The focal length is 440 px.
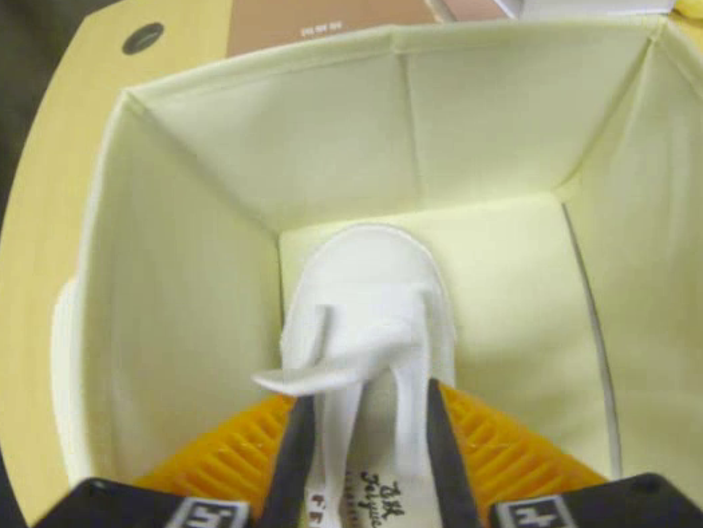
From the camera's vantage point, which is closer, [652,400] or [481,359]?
[652,400]

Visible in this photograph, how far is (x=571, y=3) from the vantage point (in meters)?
0.236

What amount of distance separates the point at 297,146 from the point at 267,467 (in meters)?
0.144

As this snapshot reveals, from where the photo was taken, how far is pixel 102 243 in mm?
115

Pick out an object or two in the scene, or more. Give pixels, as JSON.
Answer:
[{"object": "white shoe", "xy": [368, 315]}]

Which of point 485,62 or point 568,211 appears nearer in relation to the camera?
point 485,62

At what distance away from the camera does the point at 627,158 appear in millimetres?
160

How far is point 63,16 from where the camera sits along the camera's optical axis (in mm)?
516

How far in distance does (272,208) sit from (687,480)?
0.851 ft

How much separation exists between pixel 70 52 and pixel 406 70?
20.75 inches

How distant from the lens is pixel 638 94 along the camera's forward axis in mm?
136

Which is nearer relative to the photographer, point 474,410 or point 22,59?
point 474,410

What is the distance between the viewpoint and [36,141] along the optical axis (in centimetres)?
38.1

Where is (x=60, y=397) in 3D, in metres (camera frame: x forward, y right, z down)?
(0.279, -0.232, 0.128)

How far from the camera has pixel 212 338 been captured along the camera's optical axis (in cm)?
17.0

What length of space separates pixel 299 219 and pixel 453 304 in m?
0.105

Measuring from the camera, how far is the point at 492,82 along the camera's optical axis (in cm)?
14.4

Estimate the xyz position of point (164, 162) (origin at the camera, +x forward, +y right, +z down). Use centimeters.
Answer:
(15.7, -7.4, -4.4)
